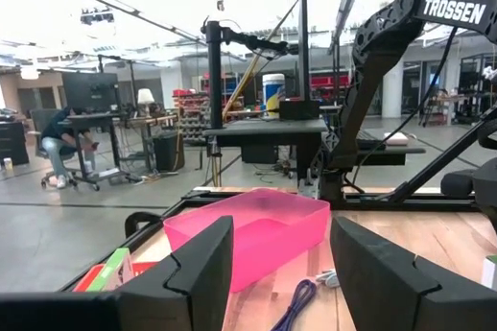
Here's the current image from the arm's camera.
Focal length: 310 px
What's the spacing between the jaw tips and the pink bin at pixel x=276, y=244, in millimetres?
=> roughly 394 mm
